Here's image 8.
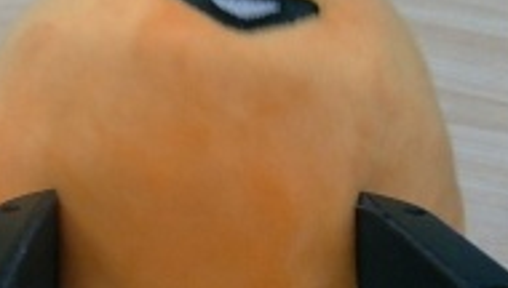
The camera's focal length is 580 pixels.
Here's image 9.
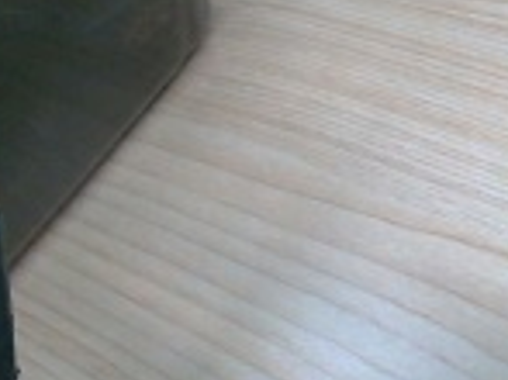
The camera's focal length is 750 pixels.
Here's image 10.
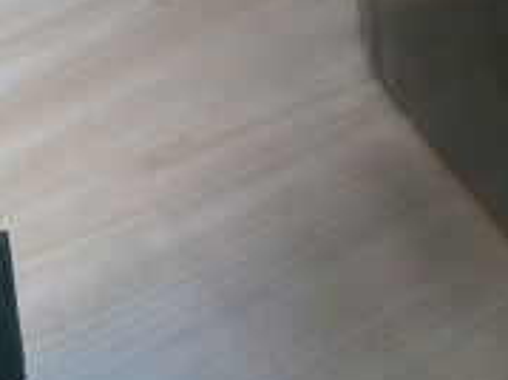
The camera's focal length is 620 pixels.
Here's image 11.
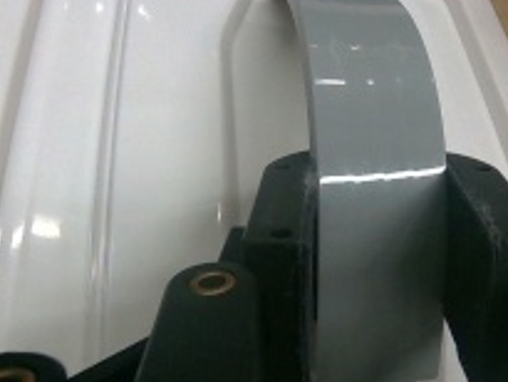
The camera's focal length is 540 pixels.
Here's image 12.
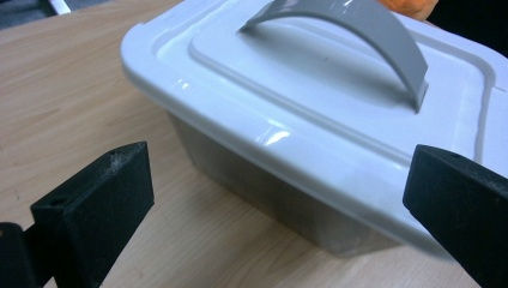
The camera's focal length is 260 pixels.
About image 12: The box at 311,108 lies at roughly 14.8 centimeters from the camera.
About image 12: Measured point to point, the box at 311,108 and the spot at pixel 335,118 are 1.4 centimeters apart.
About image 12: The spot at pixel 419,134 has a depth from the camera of 14.4 centimeters.
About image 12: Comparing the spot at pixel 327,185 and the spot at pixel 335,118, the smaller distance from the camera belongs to the spot at pixel 327,185.
